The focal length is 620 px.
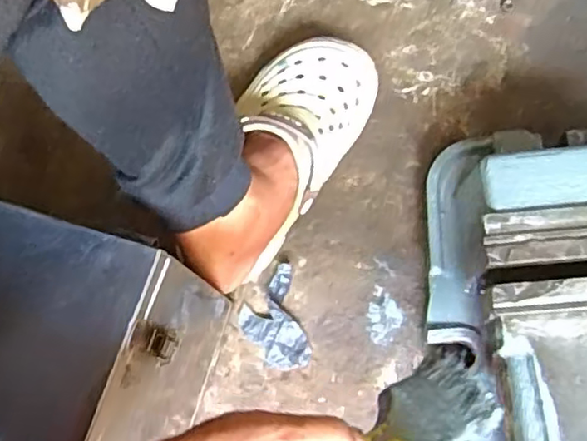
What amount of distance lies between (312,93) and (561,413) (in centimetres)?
33.3

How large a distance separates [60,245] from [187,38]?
16.0 cm

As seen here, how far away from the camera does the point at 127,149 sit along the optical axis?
0.368 m

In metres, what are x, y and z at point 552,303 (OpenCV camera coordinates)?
(0.173, 0.054, 0.426)

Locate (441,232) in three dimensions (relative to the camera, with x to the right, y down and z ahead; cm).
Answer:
(13.1, 0.9, 55.5)

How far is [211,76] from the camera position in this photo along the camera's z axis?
36.3 centimetres

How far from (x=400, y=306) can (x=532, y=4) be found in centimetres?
35.1

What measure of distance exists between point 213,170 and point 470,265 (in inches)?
9.86

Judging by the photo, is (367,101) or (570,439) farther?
(367,101)

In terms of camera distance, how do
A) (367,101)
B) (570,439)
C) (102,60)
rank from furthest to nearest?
(367,101)
(570,439)
(102,60)

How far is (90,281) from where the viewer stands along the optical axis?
0.384m

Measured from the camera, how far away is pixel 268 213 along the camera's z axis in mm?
502

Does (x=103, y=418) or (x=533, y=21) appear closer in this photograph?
(x=103, y=418)

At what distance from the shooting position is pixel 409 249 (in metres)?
0.588

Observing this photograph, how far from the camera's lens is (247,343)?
0.580 meters

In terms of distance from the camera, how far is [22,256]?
1.287 ft

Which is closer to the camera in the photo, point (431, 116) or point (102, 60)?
point (102, 60)

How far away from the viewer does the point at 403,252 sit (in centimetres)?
58.9

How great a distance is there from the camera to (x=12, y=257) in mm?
393

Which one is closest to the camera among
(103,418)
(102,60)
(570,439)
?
(102,60)

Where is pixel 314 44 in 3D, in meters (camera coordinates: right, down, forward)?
(0.021, -0.173, 0.592)

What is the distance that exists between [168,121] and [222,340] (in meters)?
0.284

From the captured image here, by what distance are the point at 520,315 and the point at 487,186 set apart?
0.094 meters
